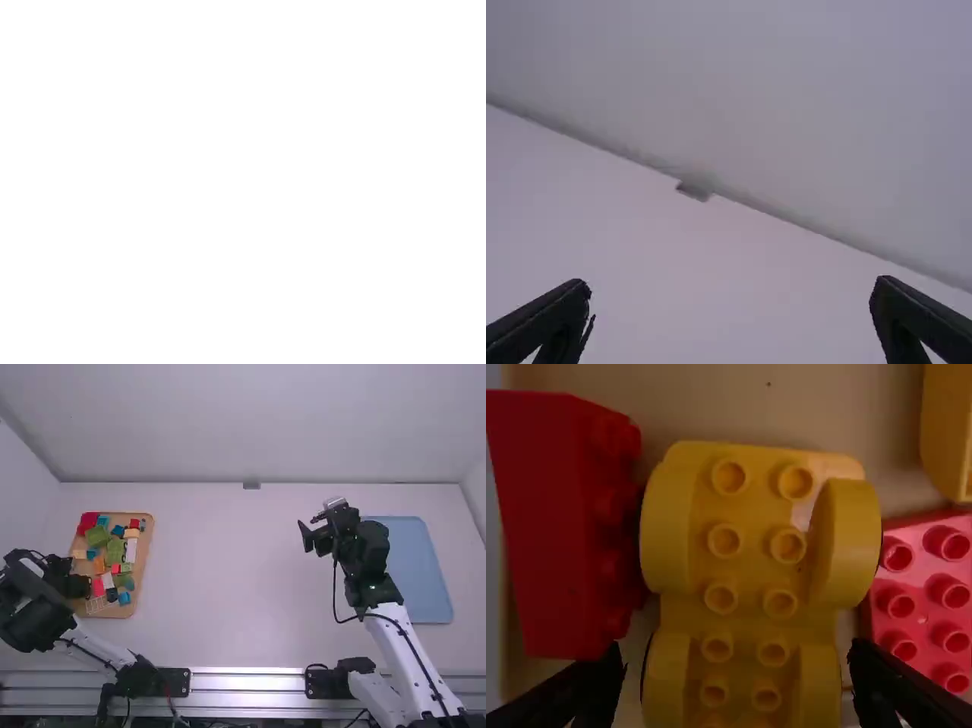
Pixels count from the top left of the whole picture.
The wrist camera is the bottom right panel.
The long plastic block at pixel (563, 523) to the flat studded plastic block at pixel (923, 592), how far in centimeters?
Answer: 10.3
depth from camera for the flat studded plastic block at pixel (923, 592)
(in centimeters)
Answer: 9.2
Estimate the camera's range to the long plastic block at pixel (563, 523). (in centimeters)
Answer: 6.6
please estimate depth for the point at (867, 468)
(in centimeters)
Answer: 9.1
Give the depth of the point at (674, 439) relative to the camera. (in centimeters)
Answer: 9.1
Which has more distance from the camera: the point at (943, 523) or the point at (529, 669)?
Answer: point at (529, 669)
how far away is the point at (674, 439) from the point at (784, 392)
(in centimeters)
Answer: 3.6
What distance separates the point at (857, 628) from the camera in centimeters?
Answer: 10.5
